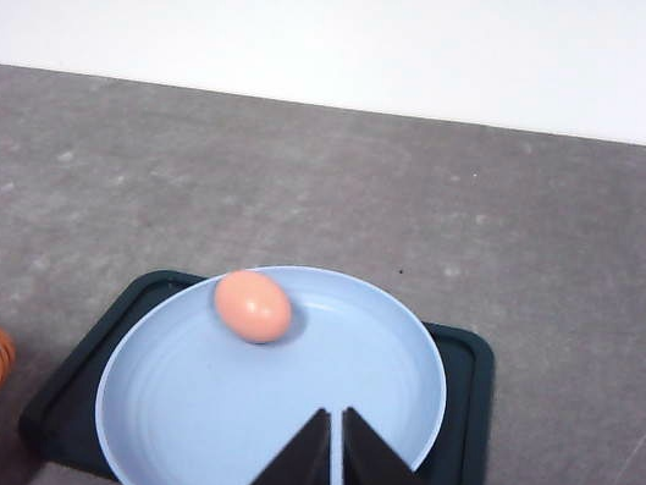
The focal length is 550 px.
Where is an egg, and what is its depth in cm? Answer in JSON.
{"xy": [252, 304], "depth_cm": 34.9}
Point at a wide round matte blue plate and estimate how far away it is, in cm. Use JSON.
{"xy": [199, 406], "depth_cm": 33.2}
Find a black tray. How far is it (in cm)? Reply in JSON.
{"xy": [56, 422], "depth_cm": 32.8}
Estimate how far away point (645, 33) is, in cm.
54.6
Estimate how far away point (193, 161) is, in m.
0.568
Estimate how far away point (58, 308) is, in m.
0.404
